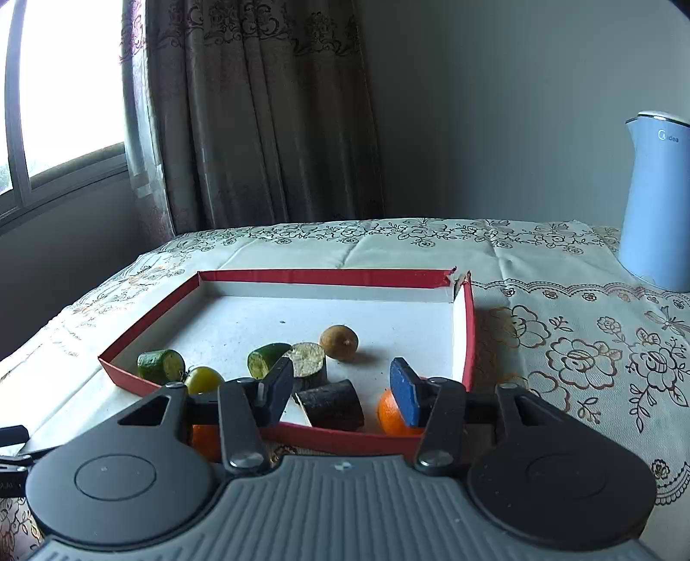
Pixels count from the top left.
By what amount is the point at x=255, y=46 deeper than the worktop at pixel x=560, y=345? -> 48.6 centimeters
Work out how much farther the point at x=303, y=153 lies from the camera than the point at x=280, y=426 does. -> 76.9 centimeters
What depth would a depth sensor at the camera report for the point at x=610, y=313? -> 25.3 centimeters
